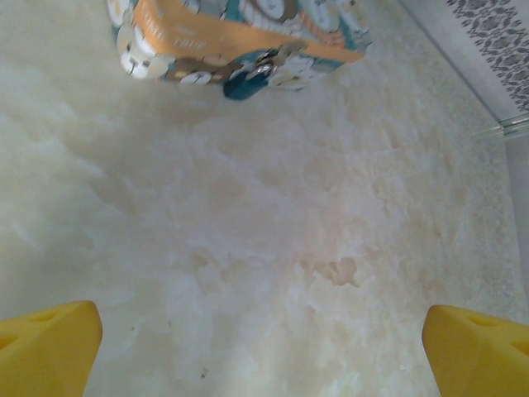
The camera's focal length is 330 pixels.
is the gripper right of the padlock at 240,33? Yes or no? yes
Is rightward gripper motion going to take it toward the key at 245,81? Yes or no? no
